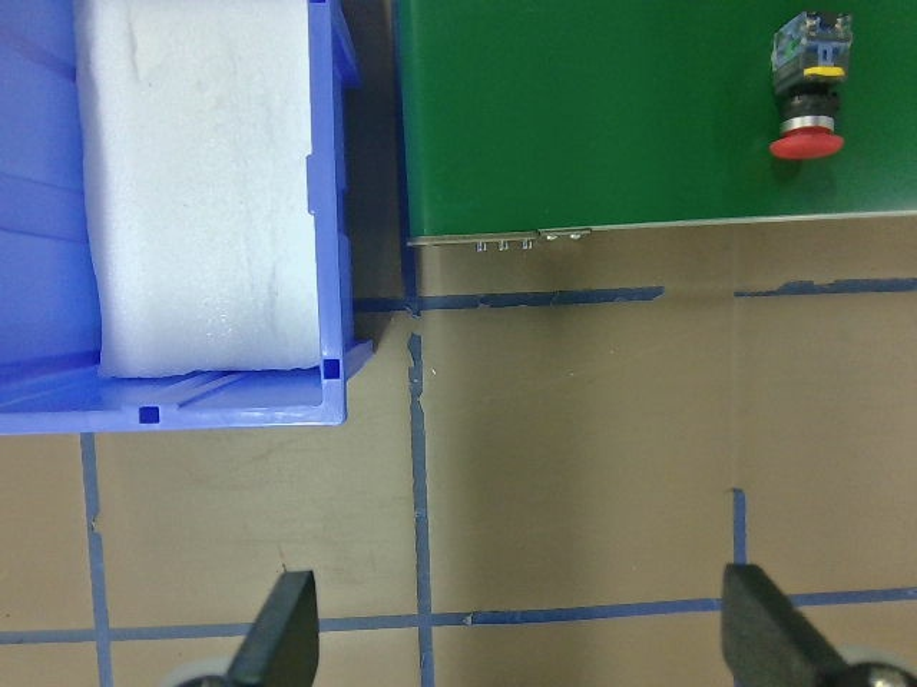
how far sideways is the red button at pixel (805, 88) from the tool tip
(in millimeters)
Roughly 182 millimeters to the right for the red button at pixel (805, 88).
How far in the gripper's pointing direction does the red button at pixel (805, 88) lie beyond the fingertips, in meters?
That'd be 0.24 meters.
